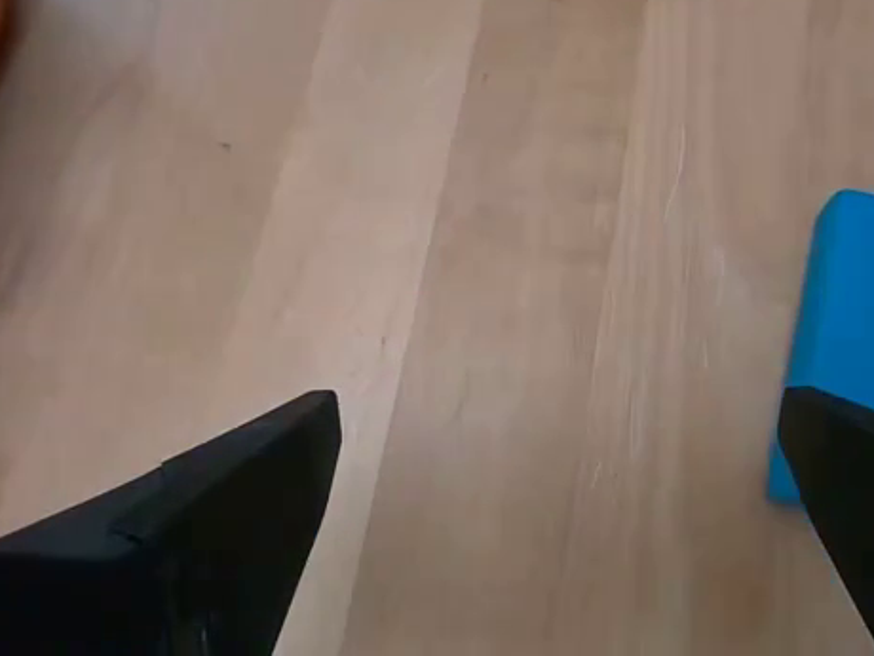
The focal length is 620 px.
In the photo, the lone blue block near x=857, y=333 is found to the right of the gripper.
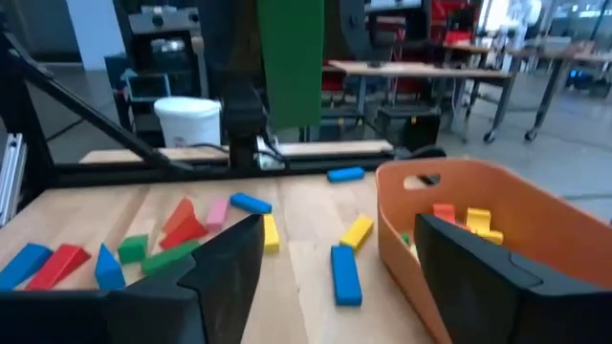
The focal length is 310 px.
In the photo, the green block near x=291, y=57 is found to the left of the gripper.
